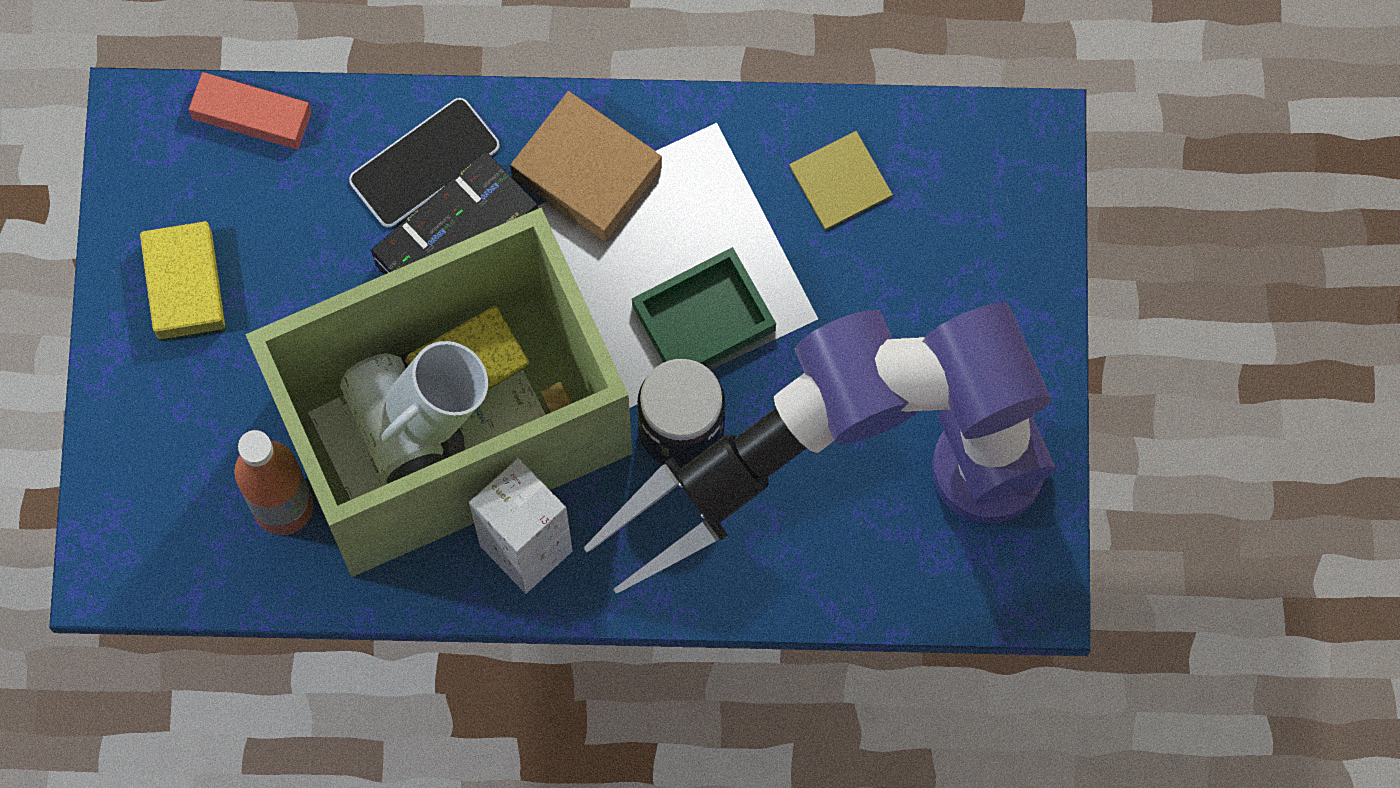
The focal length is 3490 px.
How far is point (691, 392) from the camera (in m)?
3.331
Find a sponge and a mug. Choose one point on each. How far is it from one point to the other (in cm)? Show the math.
Sponge: at (182, 281), depth ≈ 344.2 cm
Mug: at (435, 394), depth ≈ 334.2 cm
Gap in the image plane ≈ 28.0 cm
Depth gap = 344.2 - 334.2 = 10.0 cm
Total distance = √(gap in the image plane² + depth gap²) = √(28.0² + 10.0²) = 29.7 cm
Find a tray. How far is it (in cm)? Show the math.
Pixel: (705, 311)
Opposite edges: (652, 341), (755, 287)
Apparent size = √((755 - 652)² + (341 - 287)²) = 116 px
True size ≈ 11.7 cm
Depth = focal length · true size / apparent size = 3490 · 11.7 / 116 = 352.0 cm
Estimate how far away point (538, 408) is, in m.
3.432
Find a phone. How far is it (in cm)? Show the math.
Pixel: (422, 162)
Opposite edges: (366, 205), (482, 120)
Apparent size = √((482 - 366)² + (205 - 120)²) = 144 px
True size ≈ 14.6 cm
Depth = focal length · true size / apparent size = 3490 · 14.6 / 144 = 353.8 cm
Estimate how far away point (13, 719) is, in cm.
430.2
